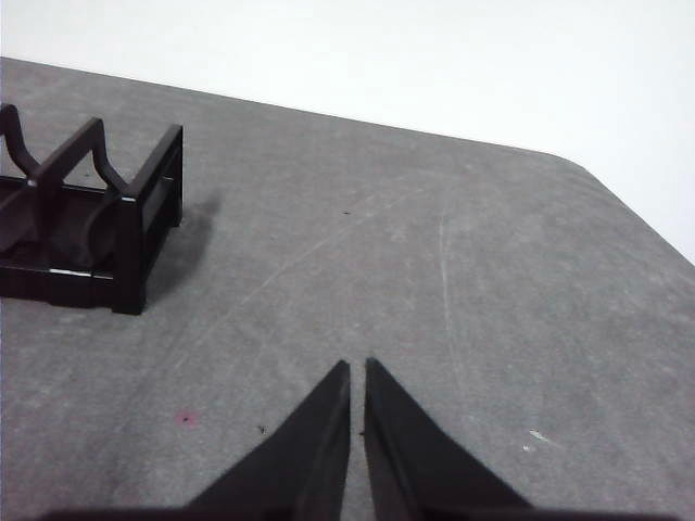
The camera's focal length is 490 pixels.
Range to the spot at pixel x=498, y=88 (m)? Roughly 0.682 metres from the viewpoint.
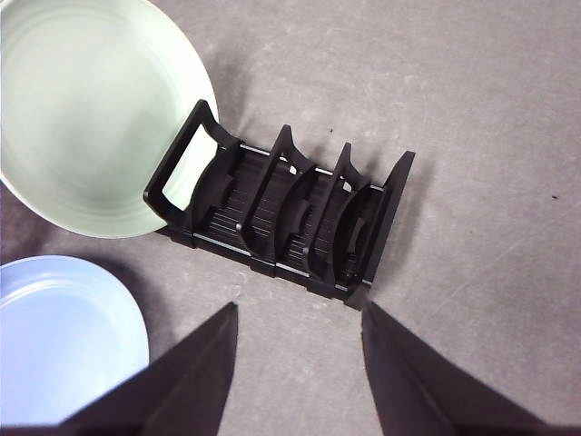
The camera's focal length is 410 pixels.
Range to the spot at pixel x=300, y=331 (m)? Roughly 0.347 metres from the viewpoint.
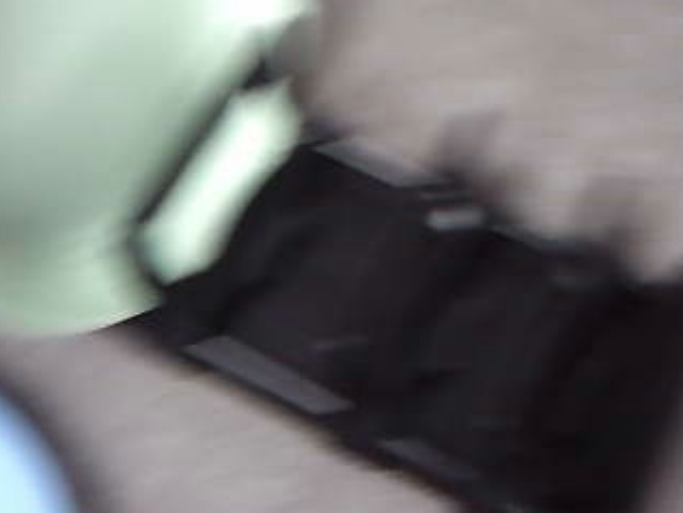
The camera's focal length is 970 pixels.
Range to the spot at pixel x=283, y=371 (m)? Roughly 0.360 metres from the viewpoint.
